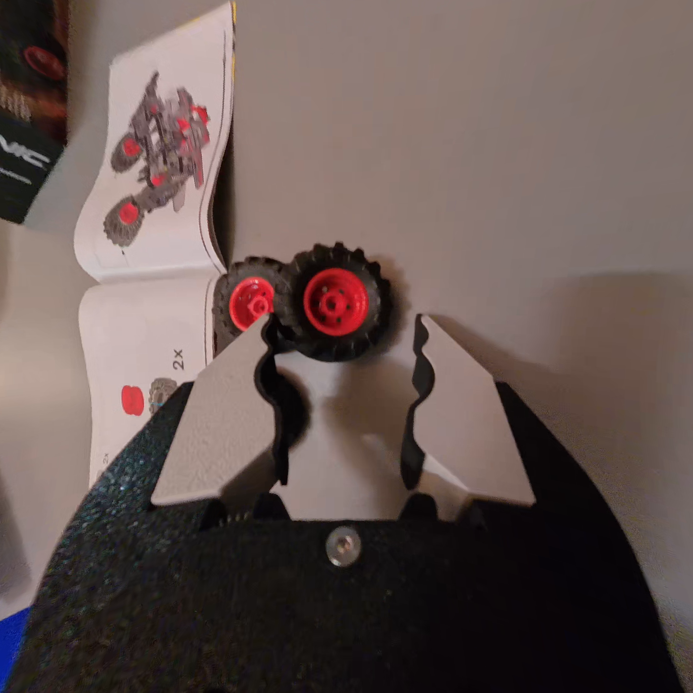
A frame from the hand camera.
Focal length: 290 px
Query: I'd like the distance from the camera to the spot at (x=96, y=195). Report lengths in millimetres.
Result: 225 millimetres
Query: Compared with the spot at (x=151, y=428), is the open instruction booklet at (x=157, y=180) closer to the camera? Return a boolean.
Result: False
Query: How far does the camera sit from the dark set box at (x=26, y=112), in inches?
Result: 9.3 inches
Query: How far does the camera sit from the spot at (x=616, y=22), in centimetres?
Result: 12.8 centimetres
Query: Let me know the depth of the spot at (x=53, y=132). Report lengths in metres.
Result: 0.252 metres
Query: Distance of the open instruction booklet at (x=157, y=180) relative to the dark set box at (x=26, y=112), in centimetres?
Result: 14.8 centimetres
